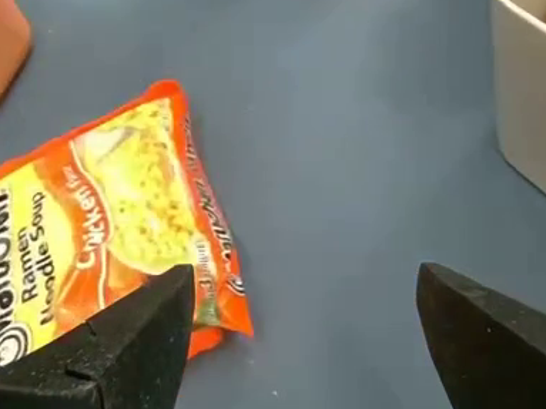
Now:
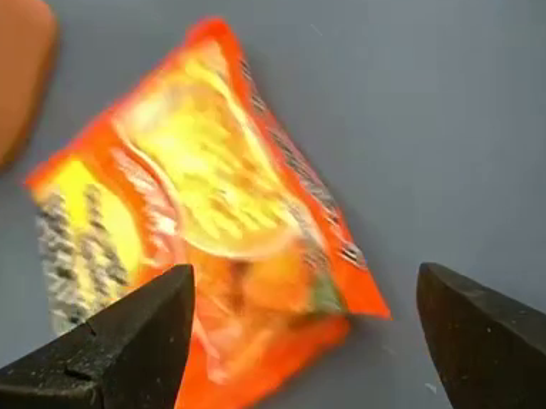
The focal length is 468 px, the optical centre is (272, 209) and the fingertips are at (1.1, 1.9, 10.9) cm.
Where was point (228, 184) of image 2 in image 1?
[154, 215]
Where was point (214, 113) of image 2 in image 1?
[155, 157]
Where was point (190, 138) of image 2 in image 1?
[132, 173]
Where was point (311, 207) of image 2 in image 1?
[212, 244]
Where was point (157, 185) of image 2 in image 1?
[96, 205]
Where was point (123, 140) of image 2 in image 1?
[75, 162]
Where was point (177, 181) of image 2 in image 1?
[113, 205]
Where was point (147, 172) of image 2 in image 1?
[91, 192]
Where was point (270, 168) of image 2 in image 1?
[188, 209]
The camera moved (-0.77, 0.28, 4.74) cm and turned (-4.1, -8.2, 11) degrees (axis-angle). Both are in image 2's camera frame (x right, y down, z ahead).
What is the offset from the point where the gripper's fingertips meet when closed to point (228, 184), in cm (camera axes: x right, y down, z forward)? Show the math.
In image 1: (154, 215)
Lens distortion: small
Without the rotation = (154, 215) rotated by (4.1, 8.2, -11) degrees = (223, 197)
Disparity in y = 197 - 184 = 13 px
Pixels from centre = 197 - 209 = -12 px
Depth = (focal length * move down - pixels from centre * move ahead) / disparity = (468 * 0.28 - (-12) * 4.74) / 13 = (131.04 - (-56.88)) / 13 = 187.92 / 13 = 14.5 cm
Right of the camera = (x - centre x) * depth / focal length = (228 - 272) * 14.5 / 468 = -1.4 cm
Down from the camera = (y - centre y) * depth / focal length = (184 - 209) * 14.5 / 468 = -0.8 cm
From the fingertips = (right, down, depth) - fingertips = (-1.4, -0.8, 14.5) - (1.1, 1.9, 10.9) = (-2.5, -2.7, 3.6) cm
Between the fingers? no
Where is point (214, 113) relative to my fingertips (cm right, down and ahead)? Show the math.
In image 1: (155, 157)
Lens distortion: small
Without the rotation = (155, 157) rotated by (4.1, 8.2, -11) degrees = (212, 141)
Disparity in y = 141 - 113 = 28 px
Pixels from centre = 141 - 209 = -68 px
Depth = (focal length * move down - pixels from centre * move ahead) / disparity = (468 * 0.28 - (-68) * 4.74) / 28 = (131.04 - (-322.32)) / 28 = 453.36 / 28 = 16.2 cm
Right of the camera = (x - centre x) * depth / focal length = (214 - 272) * 16.2 / 468 = -2.0 cm
Down from the camera = (y - centre y) * depth / focal length = (113 - 209) * 16.2 / 468 = -3.3 cm
From the fingertips = (right, down, depth) - fingertips = (-2.0, -3.3, 16.2) - (1.1, 1.9, 10.9) = (-3.1, -5.2, 5.3) cm
Between the fingers? no
